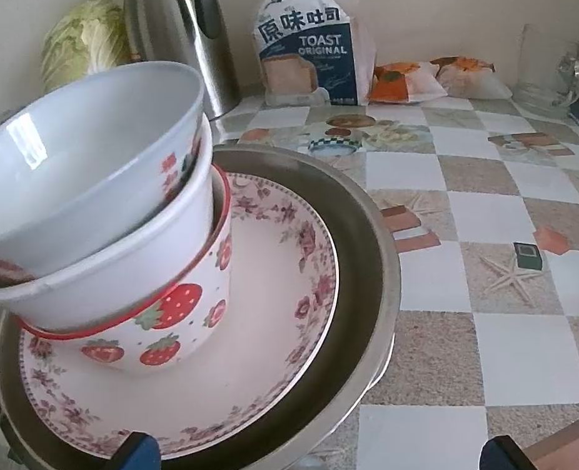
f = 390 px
Question: how far is the pink floral plate at (272, 320) from the steel plate at (366, 283) in real life
Use inches.
Answer: ~2 in

Question: i need the depth for the tilted white bowl at (79, 177)
Use inches.
Answer: ~6 in

Question: The toast bag at (310, 39) from the strawberry bowl at (179, 327), distance (inches)?
Answer: ~14 in

Question: Between the tilted white bowl at (79, 177) and the steel thermos jug at (179, 8), what's the distance (inches)?
Answer: ~14 in

Question: Is point (523, 286) nearer the camera than the strawberry bowl at (179, 327), or is it the reverse?
Answer: the strawberry bowl at (179, 327)

Question: Please tell me the depth of the pink floral plate at (272, 320) as seen from the camera. Use inches.
Answer: ~7 in

Question: Does point (441, 326) sit beyond the 19 in mark from the camera? Reply YES or NO.
Answer: NO

